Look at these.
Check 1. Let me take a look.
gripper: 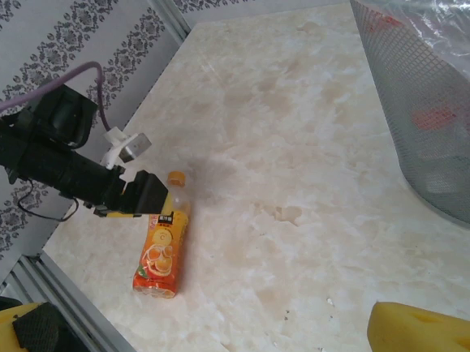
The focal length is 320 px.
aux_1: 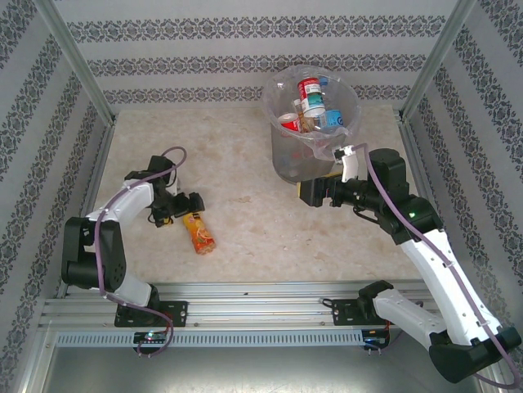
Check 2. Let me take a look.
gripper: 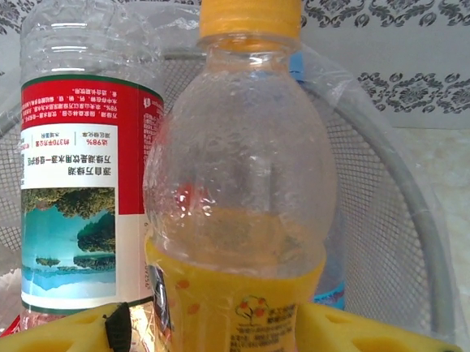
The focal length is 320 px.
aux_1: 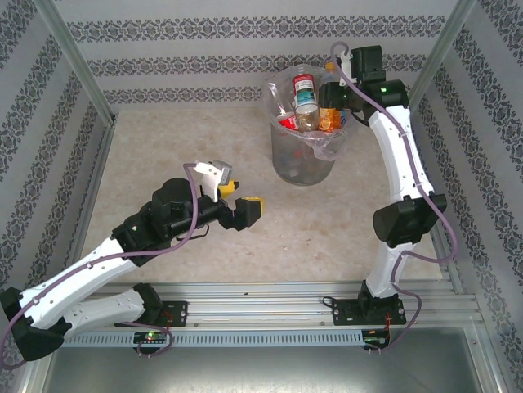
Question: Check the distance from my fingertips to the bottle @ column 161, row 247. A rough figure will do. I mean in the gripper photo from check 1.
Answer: 38 centimeters

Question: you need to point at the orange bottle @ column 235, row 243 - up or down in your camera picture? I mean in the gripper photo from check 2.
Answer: up

